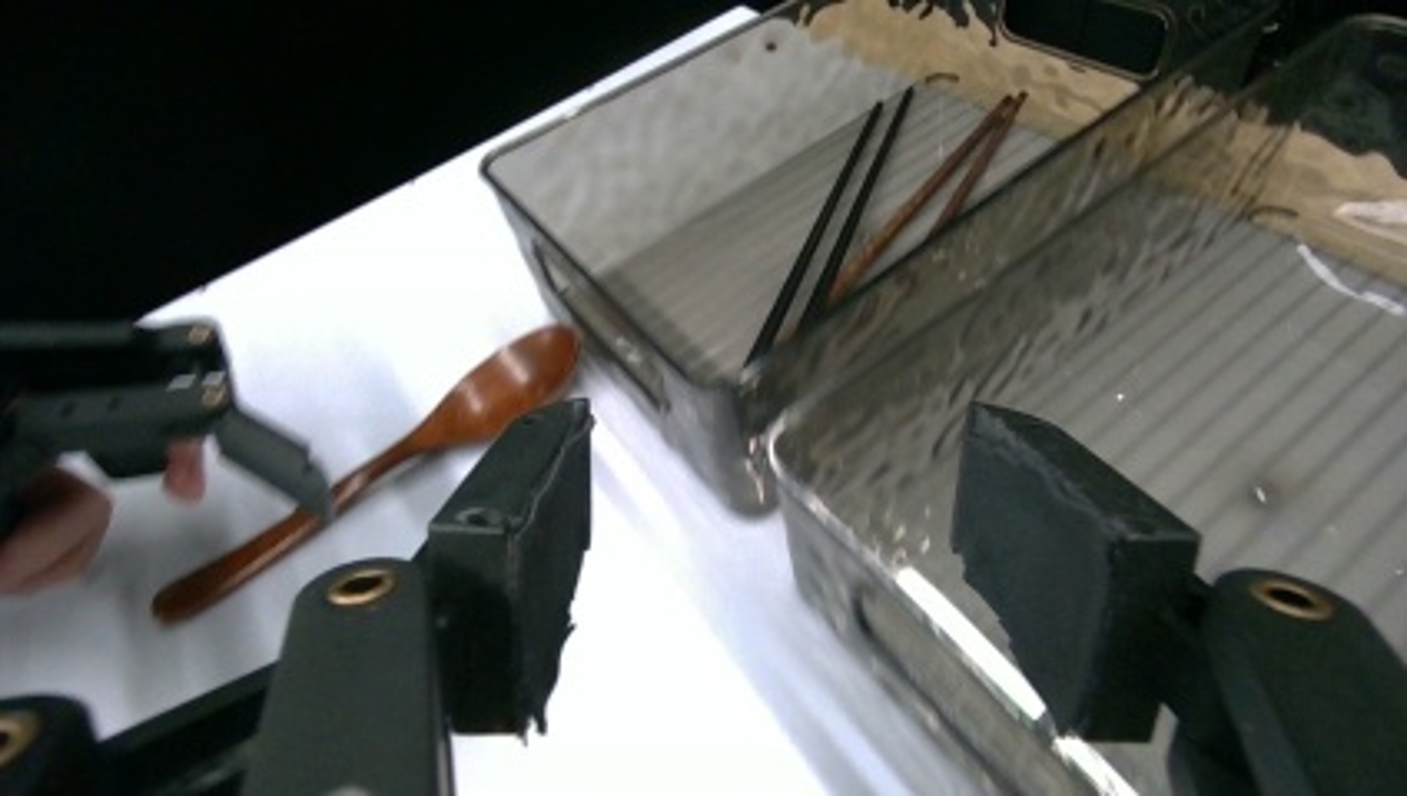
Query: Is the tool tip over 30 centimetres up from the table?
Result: no
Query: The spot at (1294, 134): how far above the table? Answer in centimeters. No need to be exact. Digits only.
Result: 3
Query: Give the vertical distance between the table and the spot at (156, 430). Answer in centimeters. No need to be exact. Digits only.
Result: 8
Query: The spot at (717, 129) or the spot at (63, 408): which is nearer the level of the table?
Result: spot at (717, 129)
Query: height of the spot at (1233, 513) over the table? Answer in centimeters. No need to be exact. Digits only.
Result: 0
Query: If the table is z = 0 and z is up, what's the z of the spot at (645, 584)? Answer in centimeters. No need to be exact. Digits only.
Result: 0
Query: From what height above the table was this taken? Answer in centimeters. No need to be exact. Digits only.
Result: 22
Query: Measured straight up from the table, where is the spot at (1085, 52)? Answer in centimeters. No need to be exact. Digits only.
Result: 3
